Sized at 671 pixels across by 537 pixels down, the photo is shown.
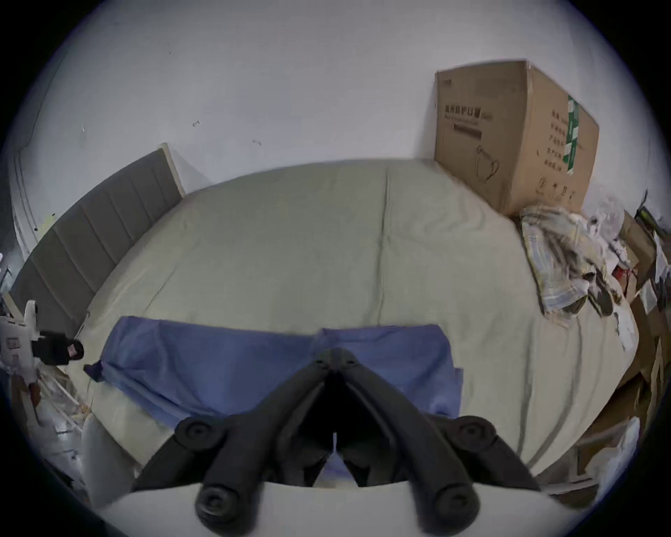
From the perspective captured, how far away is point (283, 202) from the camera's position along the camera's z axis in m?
0.58

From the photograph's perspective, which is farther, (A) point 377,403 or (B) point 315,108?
(B) point 315,108

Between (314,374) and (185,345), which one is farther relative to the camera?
(185,345)

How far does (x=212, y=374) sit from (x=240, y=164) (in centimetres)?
106.0

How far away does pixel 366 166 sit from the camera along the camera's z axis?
78.6cm

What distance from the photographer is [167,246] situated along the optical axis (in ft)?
1.63

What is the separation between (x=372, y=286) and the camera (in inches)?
12.18

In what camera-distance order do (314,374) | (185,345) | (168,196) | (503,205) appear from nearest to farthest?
(314,374) → (185,345) → (503,205) → (168,196)

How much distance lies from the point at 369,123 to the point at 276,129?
456 mm

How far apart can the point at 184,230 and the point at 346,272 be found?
0.61m

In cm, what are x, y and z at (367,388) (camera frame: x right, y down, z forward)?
(1.3, 4.9, 7.1)

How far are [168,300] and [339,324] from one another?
36.7 centimetres

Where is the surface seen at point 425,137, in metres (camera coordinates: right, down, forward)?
(0.466, -0.679, 0.813)

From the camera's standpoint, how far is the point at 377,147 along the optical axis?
0.87m

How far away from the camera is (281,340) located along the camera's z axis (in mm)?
251

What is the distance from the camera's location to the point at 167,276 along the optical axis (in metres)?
0.39

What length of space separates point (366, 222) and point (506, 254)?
0.34 meters

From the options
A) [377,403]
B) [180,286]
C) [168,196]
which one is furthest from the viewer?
[168,196]

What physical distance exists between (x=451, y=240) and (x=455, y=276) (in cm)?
10.9

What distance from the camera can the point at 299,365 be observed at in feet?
0.72

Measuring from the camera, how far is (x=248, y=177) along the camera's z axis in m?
0.90

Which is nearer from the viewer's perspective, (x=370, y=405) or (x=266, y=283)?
(x=370, y=405)

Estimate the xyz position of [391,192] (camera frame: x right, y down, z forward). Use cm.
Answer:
(17.2, -23.2, 56.1)
